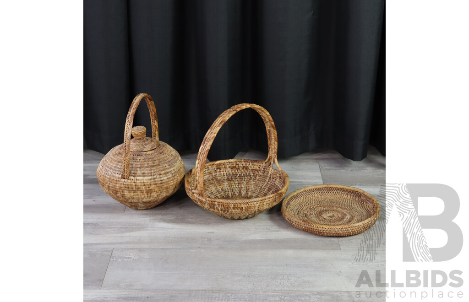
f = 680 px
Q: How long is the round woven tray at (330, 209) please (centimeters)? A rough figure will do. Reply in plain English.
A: The longest side of the round woven tray at (330, 209) is approximately 34 cm.
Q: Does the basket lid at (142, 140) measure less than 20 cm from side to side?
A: Yes.
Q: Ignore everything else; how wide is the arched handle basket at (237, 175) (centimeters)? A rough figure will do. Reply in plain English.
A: The span of the arched handle basket at (237, 175) from edge to edge is 34 cm.
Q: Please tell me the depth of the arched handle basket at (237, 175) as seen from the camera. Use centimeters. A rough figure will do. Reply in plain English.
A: The z-distance from the camera to the arched handle basket at (237, 175) is 253 cm.
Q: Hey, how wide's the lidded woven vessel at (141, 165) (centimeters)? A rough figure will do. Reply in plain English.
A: For the lidded woven vessel at (141, 165), the width is 28 cm.
